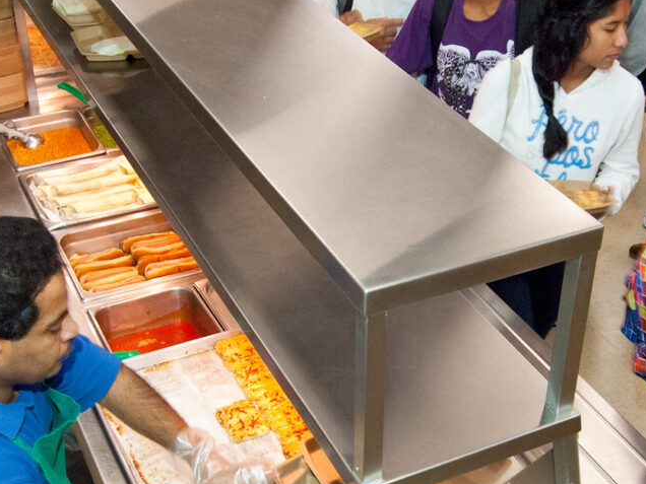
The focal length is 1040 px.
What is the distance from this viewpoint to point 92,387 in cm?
241

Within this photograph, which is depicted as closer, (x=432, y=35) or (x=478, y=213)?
(x=478, y=213)

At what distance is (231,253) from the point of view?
2407 millimetres

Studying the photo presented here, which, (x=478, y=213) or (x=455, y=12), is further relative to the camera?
(x=455, y=12)

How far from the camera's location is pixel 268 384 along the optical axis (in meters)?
2.88

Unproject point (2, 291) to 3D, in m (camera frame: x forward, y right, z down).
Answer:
(1.88, -0.57, 0.09)

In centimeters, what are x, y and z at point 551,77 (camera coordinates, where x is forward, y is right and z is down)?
(305, 67, -49)

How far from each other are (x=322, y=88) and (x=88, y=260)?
1.59 meters

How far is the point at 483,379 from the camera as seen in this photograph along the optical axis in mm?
2002

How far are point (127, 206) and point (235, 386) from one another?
103 centimetres

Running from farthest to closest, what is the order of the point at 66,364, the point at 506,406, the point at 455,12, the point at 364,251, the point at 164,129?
the point at 455,12
the point at 164,129
the point at 66,364
the point at 506,406
the point at 364,251

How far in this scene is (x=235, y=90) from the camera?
2.09m

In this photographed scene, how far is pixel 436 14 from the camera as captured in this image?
355 cm

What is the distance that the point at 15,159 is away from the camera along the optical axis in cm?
389

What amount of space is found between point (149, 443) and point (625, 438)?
1196 mm

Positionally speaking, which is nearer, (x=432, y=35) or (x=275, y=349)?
(x=275, y=349)

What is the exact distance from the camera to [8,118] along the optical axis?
13.4 feet

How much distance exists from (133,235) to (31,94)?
3.13 ft

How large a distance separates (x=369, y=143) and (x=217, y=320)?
4.60ft

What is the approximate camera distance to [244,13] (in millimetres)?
2446

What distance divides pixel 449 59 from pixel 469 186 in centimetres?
183

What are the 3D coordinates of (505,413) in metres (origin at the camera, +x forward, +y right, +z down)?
(1.89, 0.34, 0.32)

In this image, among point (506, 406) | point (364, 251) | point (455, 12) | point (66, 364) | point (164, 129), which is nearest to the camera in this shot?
point (364, 251)
